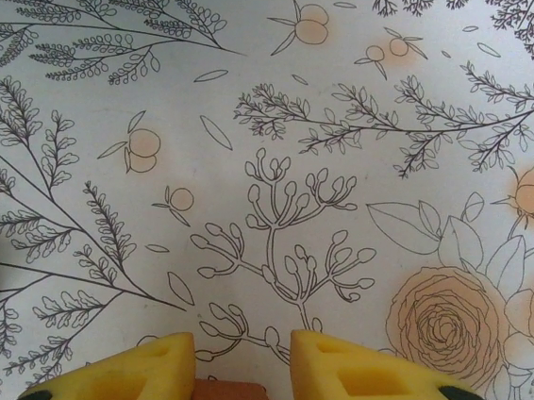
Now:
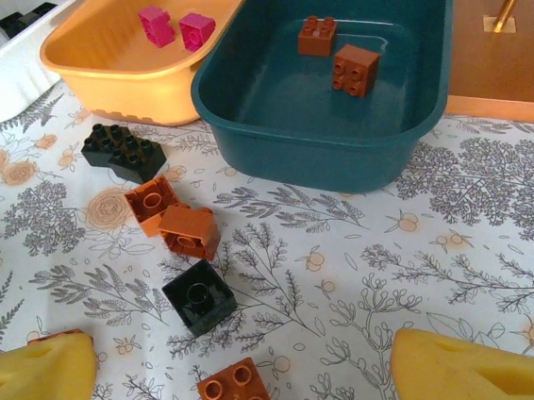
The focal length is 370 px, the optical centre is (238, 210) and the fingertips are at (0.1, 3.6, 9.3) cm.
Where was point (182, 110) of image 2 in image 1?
out of view
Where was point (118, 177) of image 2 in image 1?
out of view
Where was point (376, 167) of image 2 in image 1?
out of view
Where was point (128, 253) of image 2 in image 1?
out of view
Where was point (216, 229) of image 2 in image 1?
out of view
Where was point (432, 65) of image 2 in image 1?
out of view
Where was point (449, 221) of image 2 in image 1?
[383, 10]
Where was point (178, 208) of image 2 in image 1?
out of view
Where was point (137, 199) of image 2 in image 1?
out of view
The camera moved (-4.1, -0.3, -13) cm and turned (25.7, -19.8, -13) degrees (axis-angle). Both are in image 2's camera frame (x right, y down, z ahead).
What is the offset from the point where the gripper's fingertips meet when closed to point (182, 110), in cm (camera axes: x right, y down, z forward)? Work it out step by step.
Match in image 1: out of view, so can't triangulate
Depth ≈ 30.3 cm
Right of the camera = (x - centre x) * depth / focal length = (182 - 238) * 30.3 / 370 = -4.6 cm
Down from the camera = (y - centre y) * depth / focal length = (110 - 210) * 30.3 / 370 = -8.2 cm
Offset = (right, down, depth) - fingertips = (-4.6, -8.2, 30.3) - (0.1, 3.6, 9.3) = (-4.7, -11.8, 21.0) cm
Would the fingertips close on that exact spot? no
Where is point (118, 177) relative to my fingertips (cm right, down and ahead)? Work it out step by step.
Match in image 1: out of view, so can't triangulate
Depth ≈ 30.6 cm
Right of the camera = (x - centre x) * depth / focal length = (118 - 238) * 30.6 / 370 = -9.9 cm
Down from the camera = (y - centre y) * depth / focal length = (177 - 210) * 30.6 / 370 = -2.7 cm
Offset = (right, down, depth) - fingertips = (-9.9, -2.7, 30.6) - (0.1, 3.6, 9.3) = (-10.0, -6.3, 21.3) cm
Would the fingertips close on that exact spot? no
